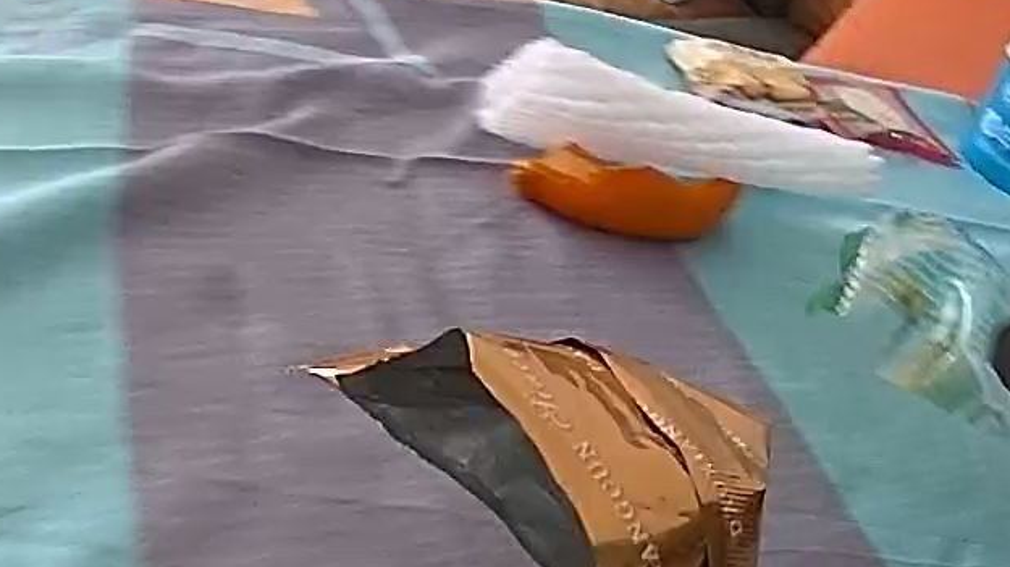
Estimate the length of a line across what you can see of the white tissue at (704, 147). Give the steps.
Actual span ≈ 12.1 cm
Edges: (487, 75), (847, 195)
Span in the image = √((847 - 487)² + (195 - 75)²) = 379 px
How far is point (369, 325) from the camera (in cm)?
22.6
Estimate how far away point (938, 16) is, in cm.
126.6
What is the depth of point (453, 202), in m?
0.28
